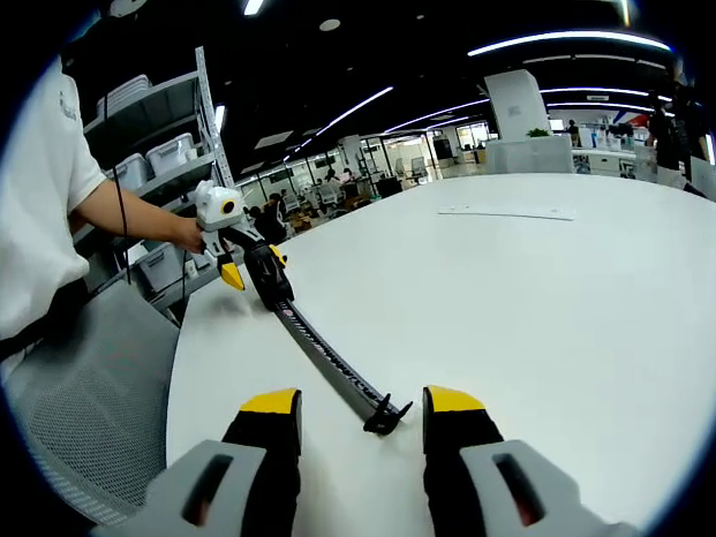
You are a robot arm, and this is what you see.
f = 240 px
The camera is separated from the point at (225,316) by 35.7 centimetres.
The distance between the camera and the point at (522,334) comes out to 14.6 centimetres.
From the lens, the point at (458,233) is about 37.2 centimetres away.
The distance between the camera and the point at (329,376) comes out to 17.6 centimetres.
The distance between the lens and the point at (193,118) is 120.1 centimetres.
